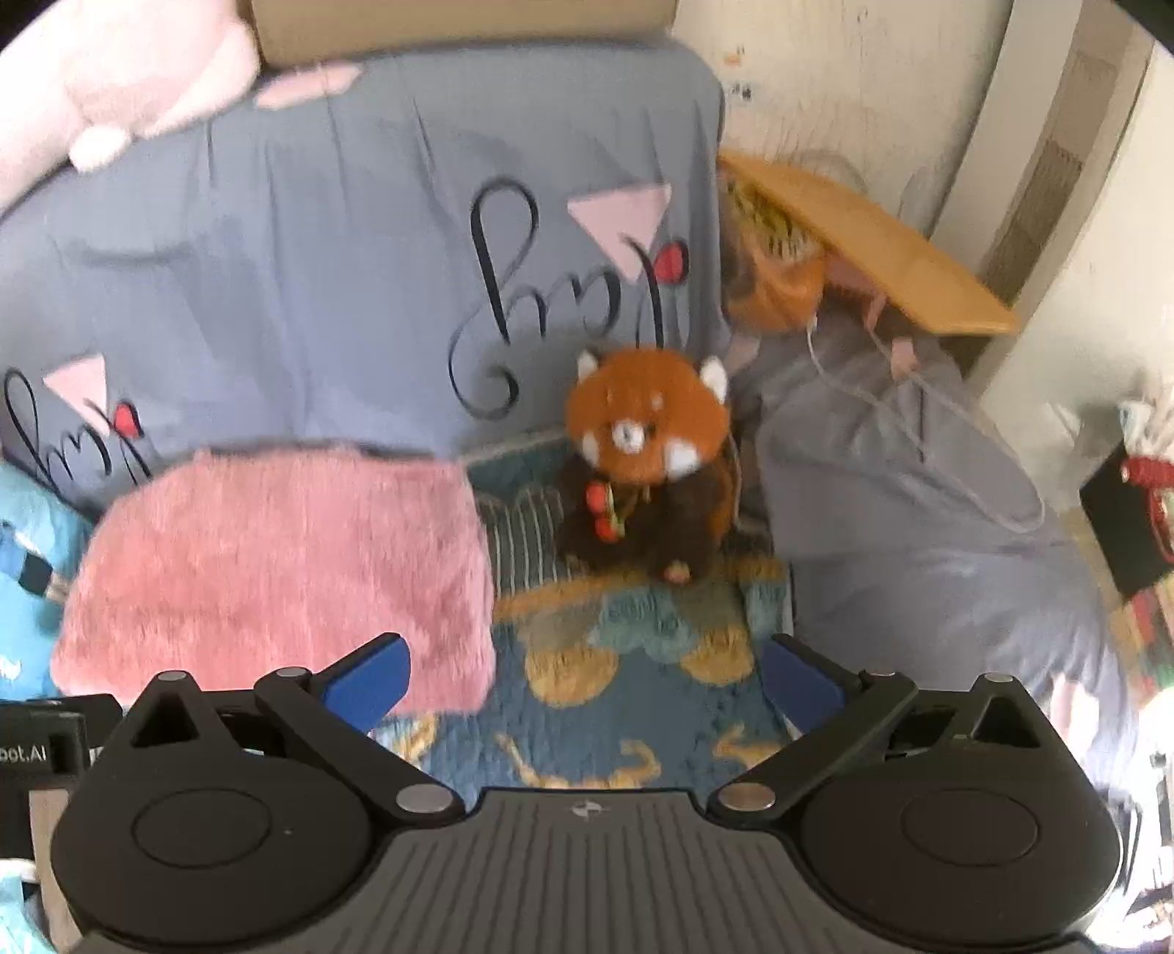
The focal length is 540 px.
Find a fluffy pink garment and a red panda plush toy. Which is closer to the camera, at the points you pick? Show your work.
Fluffy pink garment: pixel (238, 568), depth ≈ 42.7 cm
Red panda plush toy: pixel (650, 481), depth ≈ 48.7 cm
Depths: 42.7 < 48.7
Closer to the camera: fluffy pink garment
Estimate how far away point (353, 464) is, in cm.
50.8
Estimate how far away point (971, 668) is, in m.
0.351
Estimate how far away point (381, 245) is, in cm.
41.0
